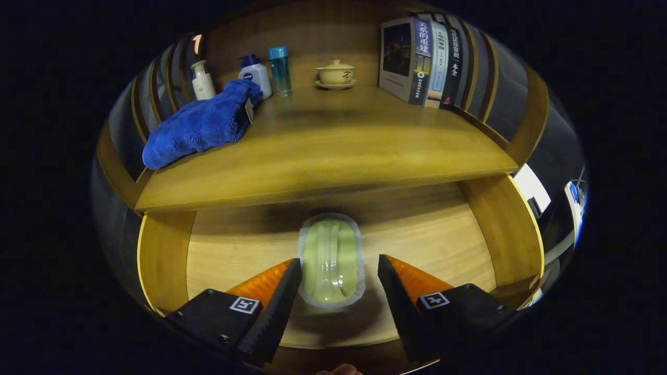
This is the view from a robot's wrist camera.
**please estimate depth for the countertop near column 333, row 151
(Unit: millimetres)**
I'd estimate 135 mm.

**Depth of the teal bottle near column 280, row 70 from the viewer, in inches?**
9.4 in or so.

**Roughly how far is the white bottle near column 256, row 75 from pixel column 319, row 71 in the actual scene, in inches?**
Around 5.2 in.

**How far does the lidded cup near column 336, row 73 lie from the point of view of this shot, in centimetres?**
Approximately 25.1 cm.

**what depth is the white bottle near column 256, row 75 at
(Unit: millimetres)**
225 mm from the camera.

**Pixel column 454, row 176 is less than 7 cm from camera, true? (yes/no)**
no

